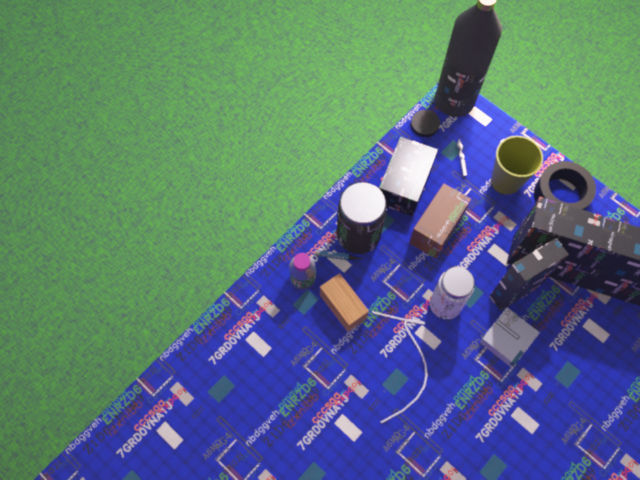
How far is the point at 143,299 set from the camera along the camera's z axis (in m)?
2.058

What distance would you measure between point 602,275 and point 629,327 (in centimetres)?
12.9

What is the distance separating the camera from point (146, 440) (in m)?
1.236

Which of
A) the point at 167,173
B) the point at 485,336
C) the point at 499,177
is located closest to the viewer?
the point at 485,336

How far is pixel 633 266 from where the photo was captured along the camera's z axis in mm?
1201

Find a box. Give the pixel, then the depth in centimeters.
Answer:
[528, 274], 116.9 centimeters

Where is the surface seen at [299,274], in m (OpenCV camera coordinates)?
(-0.037, 0.062, 1.273)

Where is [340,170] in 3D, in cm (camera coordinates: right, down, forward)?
(6.5, -21.9, 222.1)

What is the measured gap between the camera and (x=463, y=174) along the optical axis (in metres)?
1.426

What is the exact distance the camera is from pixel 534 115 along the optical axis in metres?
2.300

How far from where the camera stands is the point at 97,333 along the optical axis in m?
2.019

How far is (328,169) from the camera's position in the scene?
2.222 m

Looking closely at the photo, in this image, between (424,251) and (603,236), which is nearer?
(603,236)

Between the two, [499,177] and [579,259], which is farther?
[499,177]

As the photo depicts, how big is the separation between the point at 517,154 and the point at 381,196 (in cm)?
32.8

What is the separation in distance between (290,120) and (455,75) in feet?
3.260

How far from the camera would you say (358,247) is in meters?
1.332

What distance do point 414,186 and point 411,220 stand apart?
81 mm
